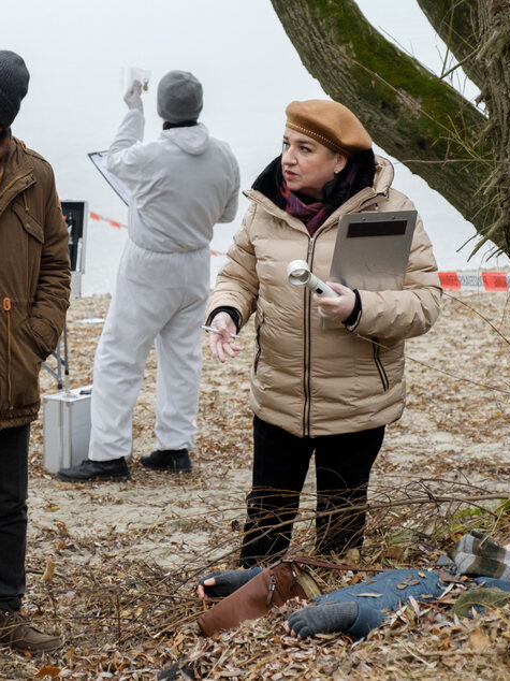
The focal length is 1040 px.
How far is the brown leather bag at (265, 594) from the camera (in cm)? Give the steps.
Endpoints: (197, 621), (310, 576)
Physical span ≈ 35.7 cm
Apparent span = √((310 - 197)² + (621 - 576)²) = 122 px
Distance from the camera = focal length × physical span / apparent span = 1040 × 35.7 / 122 = 304.3 cm
